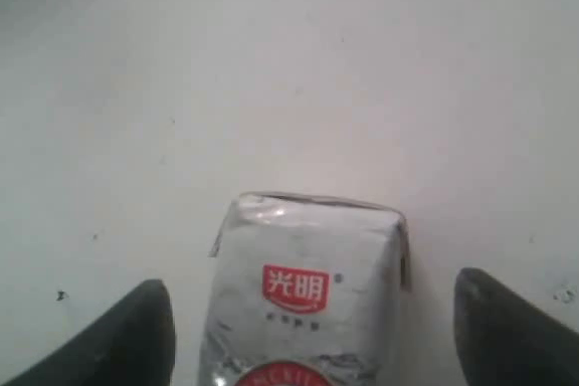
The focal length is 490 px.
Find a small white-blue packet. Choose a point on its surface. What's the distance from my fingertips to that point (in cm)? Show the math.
Where the fingertips would meet: pixel (308, 321), depth ≈ 12.0 cm
Small white-blue packet: pixel (309, 314), depth ≈ 11.8 cm
Ahead = object depth - fingertip depth = 11.8 - 12.0 = -0.2 cm
Right of the fingertips ≈ 0.0 cm
Down from the fingertips ≈ -0.2 cm
Straight-line distance = sqrt(ahead^2 + right^2 + down^2) = sqrt((-0.2)^2 + 0.0^2 + (-0.2)^2) = 0.3 cm
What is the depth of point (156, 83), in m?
0.174
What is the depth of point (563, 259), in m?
0.155
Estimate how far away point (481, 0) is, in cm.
16.1
